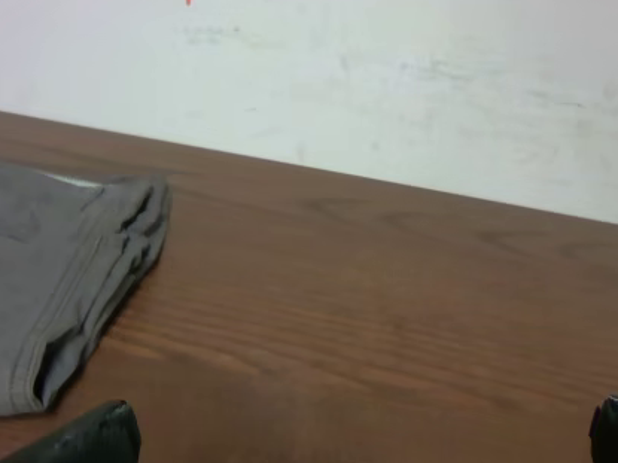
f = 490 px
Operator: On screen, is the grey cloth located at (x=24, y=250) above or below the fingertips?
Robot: above
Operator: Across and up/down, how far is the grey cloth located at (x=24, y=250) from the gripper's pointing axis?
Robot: 257 mm left; 85 mm down
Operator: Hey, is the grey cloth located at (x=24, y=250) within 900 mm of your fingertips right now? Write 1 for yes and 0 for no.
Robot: 1
